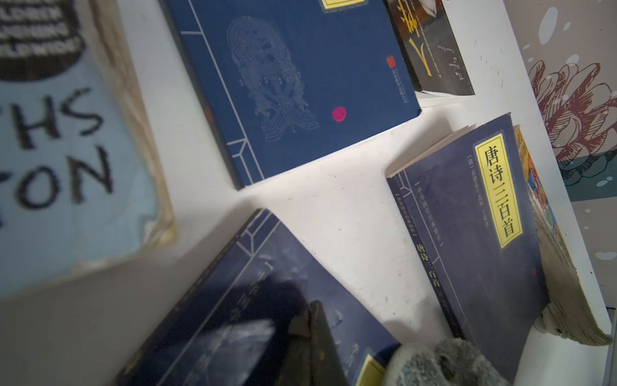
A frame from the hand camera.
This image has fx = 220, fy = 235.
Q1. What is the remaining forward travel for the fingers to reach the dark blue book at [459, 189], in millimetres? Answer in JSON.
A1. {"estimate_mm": 94}

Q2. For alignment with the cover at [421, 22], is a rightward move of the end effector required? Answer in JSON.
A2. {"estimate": true}

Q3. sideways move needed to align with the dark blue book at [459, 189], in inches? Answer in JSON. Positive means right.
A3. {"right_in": 4.9}

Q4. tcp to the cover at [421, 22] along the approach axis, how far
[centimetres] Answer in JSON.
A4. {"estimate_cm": 18.4}

